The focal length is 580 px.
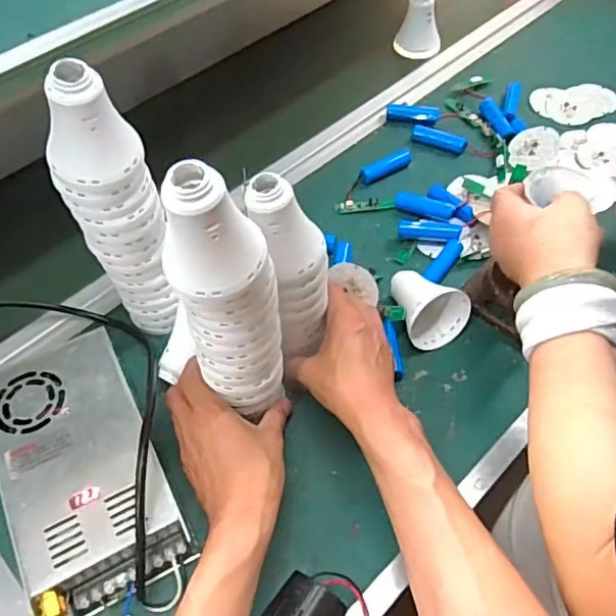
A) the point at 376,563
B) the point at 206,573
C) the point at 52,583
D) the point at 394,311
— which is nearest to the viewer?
the point at 206,573

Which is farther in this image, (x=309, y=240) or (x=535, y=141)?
(x=535, y=141)

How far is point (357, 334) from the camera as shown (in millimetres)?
479

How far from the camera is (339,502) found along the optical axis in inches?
18.93

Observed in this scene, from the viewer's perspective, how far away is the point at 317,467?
0.497m

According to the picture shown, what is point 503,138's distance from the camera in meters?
0.709

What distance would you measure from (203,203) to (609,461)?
28.7 cm

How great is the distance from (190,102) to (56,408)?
0.455m

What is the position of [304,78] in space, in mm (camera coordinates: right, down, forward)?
(-4, -312, 797)

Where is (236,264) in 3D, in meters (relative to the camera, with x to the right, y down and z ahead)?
(-0.043, -0.026, 0.348)

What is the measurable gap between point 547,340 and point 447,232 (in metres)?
0.245

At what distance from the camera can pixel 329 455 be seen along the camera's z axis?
1.646 feet

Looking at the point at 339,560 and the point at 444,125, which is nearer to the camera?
the point at 339,560

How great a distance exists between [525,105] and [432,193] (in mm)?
223

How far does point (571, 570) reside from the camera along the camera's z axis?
0.349 m

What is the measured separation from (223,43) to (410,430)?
626mm

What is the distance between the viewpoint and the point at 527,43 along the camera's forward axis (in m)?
0.827

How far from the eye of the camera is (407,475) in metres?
0.396

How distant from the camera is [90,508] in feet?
1.443

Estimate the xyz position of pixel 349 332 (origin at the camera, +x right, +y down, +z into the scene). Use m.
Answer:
(0.034, 0.021, 0.478)

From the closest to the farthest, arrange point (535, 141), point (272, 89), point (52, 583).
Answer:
point (52, 583) → point (535, 141) → point (272, 89)

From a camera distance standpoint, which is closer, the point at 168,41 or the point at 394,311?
the point at 394,311

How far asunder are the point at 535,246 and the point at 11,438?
0.441 meters
